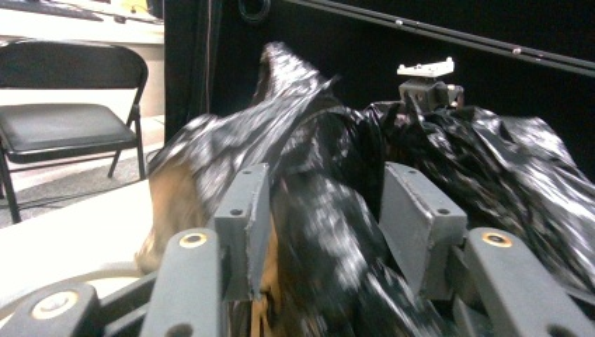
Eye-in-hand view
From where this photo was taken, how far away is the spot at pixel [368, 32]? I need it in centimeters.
123.5 cm
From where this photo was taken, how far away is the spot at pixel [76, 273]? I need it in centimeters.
37.1 cm
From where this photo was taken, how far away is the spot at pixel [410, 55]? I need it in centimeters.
117.4 cm
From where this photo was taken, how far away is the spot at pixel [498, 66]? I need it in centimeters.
103.9 cm
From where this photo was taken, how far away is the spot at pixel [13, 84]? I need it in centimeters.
90.1 cm
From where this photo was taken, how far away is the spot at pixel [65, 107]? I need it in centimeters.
127.3 cm
